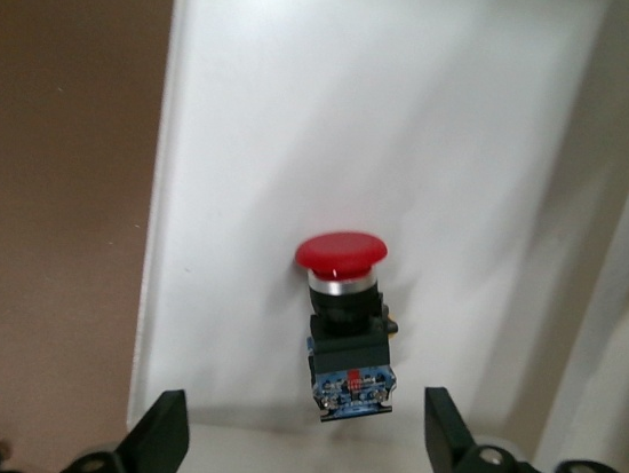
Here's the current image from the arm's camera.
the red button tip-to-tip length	4 cm
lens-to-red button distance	19 cm
